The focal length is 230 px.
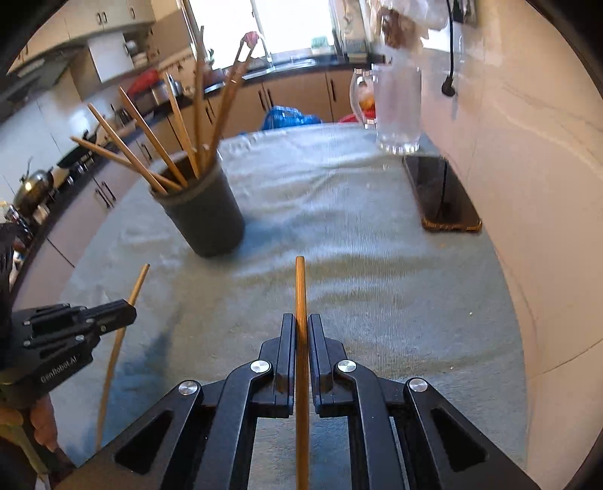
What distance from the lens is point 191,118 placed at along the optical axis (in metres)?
1.21

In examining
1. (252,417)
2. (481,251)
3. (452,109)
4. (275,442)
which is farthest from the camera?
(452,109)

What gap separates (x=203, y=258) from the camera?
0.849 ft

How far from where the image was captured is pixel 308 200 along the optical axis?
0.29 meters

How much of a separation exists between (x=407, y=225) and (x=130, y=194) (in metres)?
0.59

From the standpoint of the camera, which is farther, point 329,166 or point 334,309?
point 329,166

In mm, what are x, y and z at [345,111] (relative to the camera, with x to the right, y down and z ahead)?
(279, -872, 1126)

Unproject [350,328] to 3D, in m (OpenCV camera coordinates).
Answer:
(0.043, 0.055, 0.179)

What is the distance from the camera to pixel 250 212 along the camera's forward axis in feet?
0.96

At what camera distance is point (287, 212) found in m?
0.28

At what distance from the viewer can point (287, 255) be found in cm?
23.8

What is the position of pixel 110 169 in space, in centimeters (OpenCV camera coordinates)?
(-97.5, -47.9, 84.7)

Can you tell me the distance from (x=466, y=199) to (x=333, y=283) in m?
0.21

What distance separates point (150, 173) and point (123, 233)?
0.23m

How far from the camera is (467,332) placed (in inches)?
5.94

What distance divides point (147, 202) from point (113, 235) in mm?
98

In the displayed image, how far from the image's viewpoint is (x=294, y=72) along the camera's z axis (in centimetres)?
96.9

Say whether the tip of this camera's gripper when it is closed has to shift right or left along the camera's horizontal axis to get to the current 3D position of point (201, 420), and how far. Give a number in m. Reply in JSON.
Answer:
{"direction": "left", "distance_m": 0.033}

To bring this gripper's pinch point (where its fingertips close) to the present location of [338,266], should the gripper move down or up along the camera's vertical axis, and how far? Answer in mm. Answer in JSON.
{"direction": "up", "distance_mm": 31}

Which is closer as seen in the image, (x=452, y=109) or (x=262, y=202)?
(x=262, y=202)

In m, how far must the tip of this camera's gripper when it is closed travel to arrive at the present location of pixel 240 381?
0.06

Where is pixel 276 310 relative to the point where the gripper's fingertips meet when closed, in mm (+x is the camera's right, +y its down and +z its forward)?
(-19, 8, 73)

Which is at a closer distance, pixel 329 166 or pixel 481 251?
pixel 481 251

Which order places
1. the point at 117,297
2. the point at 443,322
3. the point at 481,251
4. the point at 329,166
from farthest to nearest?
the point at 329,166 > the point at 117,297 > the point at 481,251 > the point at 443,322

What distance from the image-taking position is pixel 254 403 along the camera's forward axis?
6.5 cm

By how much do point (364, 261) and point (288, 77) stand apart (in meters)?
1.29

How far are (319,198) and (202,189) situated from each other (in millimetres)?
149
